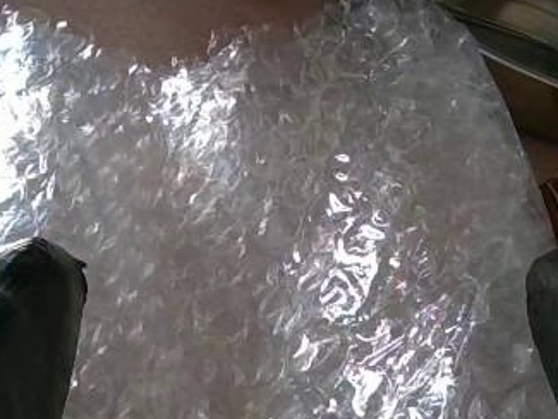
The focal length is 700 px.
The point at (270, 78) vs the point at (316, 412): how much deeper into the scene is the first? about 5.4 cm
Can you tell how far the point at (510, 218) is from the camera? about 12.5 cm
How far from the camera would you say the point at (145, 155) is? about 14.1 cm
